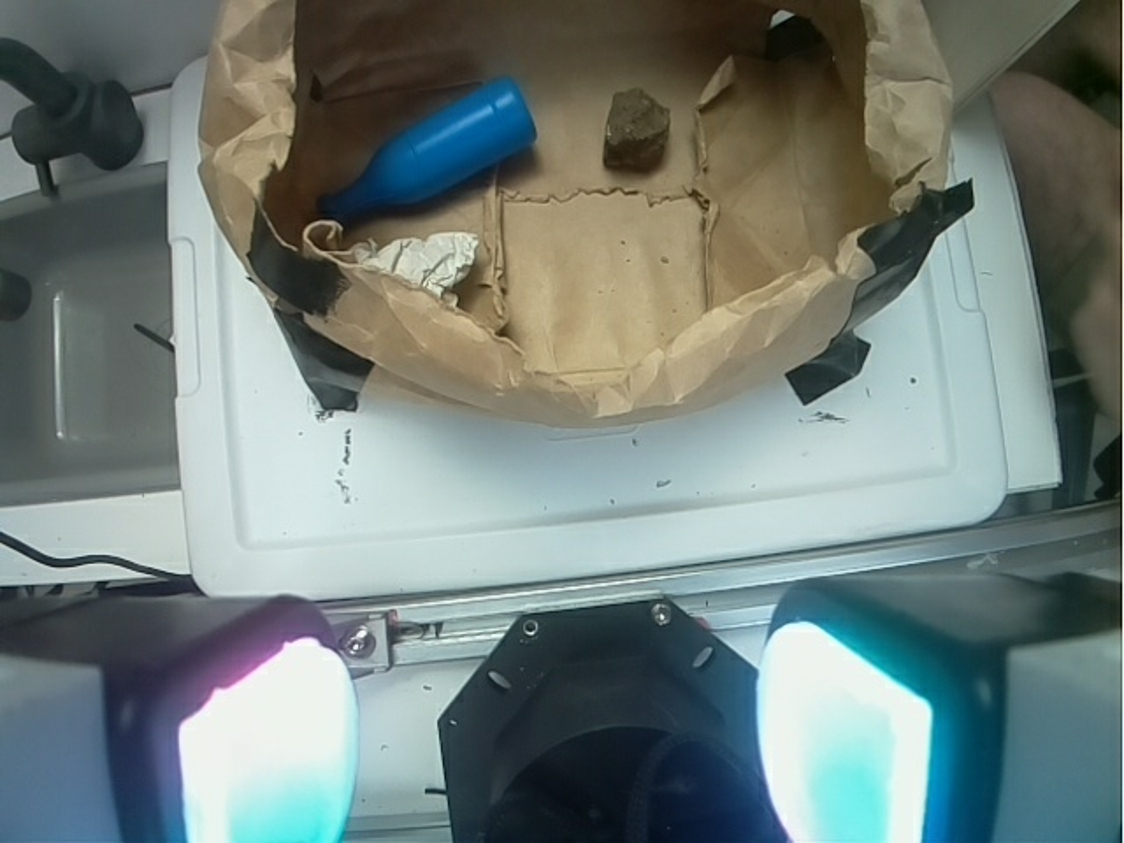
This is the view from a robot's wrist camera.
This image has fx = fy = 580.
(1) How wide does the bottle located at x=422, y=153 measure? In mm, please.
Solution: 33mm
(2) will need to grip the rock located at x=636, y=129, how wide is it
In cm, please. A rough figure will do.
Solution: 3cm
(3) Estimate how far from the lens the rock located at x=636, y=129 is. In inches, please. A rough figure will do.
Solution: 11in
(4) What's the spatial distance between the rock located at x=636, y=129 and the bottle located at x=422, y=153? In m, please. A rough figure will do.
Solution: 0.10m
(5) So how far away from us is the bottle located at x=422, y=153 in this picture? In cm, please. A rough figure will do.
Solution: 26cm
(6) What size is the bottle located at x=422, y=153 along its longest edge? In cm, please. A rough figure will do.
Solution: 11cm
